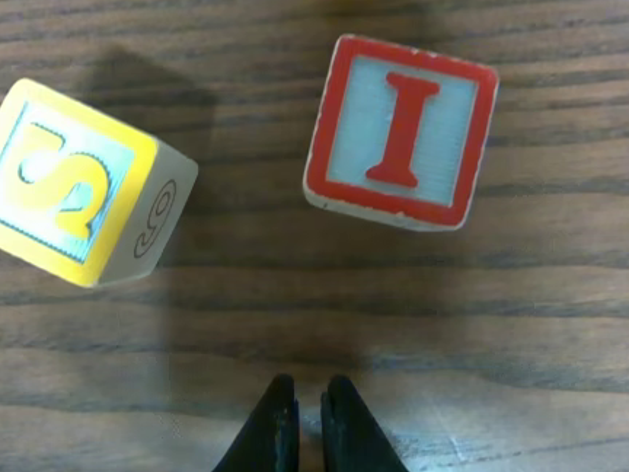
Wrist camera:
Question: Please tell me the depth of point x=583, y=319 as seen from the camera. I need it in centimetres. Don't use digits.
Answer: Eleven centimetres

Question: What is the depth value of point x=236, y=165 (centimetres)? Don't use digits.
Answer: Eleven centimetres

Question: Tell me the distance from the viewpoint to point x=6, y=108. I need it in centimetres. Don't use digits.
Answer: Eight centimetres

Question: What distance is point x=300, y=227 from the camera at (centimetres)? Don't use digits.
Answer: Eleven centimetres

Question: For the log: distance between point x=300, y=227 and point x=583, y=319 (centimetres)? Don't use digits.
Answer: Seven centimetres

Question: depth from camera for point x=22, y=423
I need it in centimetres. Don't use digits.
Answer: Eleven centimetres

Question: Taking depth into account, what's the distance between point x=6, y=108 and point x=232, y=16 (centimetres)? Don't use digits.
Answer: Six centimetres

